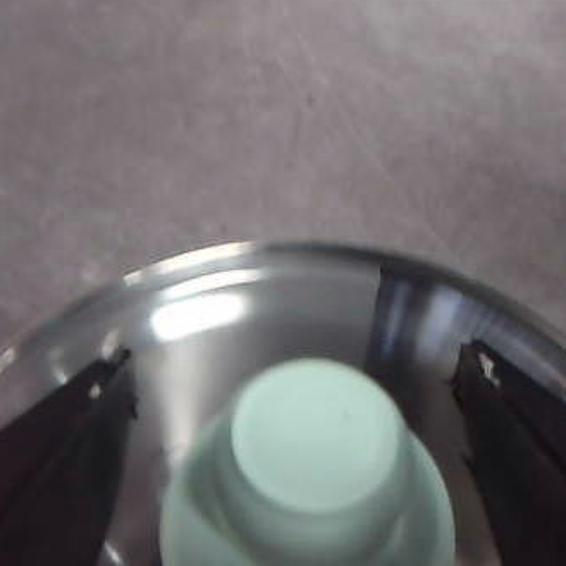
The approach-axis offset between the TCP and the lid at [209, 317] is 73mm.
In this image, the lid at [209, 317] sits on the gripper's left.
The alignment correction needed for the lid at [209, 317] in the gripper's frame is 24mm left and 33mm down.
